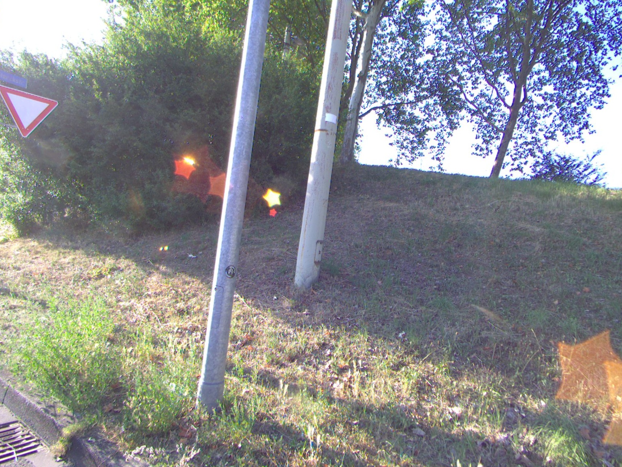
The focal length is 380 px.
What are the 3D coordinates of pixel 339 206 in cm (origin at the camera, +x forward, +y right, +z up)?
(1001, 75, 67)

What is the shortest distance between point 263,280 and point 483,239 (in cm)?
441

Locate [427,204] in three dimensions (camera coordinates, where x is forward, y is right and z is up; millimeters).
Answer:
(9832, 3027, 709)

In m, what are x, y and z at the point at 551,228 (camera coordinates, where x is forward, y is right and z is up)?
(7.69, 4.98, 0.10)

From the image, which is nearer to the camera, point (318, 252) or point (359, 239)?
point (318, 252)

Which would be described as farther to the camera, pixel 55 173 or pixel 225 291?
pixel 55 173

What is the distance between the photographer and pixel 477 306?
16.5ft

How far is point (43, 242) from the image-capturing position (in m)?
9.57

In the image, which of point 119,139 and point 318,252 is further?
point 119,139

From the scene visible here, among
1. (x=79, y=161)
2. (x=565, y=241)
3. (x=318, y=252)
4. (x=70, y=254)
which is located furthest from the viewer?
(x=79, y=161)

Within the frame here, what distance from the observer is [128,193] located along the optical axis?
8743 millimetres

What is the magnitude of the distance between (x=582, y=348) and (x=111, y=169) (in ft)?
32.1

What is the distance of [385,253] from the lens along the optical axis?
6981mm

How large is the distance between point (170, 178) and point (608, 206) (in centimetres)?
1013

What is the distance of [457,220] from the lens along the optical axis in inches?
336

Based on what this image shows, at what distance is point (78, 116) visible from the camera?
354 inches

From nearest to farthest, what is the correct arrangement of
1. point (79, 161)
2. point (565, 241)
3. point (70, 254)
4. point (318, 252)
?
point (318, 252)
point (565, 241)
point (70, 254)
point (79, 161)

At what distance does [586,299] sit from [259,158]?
7755mm

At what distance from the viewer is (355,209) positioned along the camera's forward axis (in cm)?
980

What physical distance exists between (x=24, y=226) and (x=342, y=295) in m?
9.49

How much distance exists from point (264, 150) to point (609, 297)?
7.80 m

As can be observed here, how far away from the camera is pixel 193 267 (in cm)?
680

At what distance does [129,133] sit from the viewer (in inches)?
338
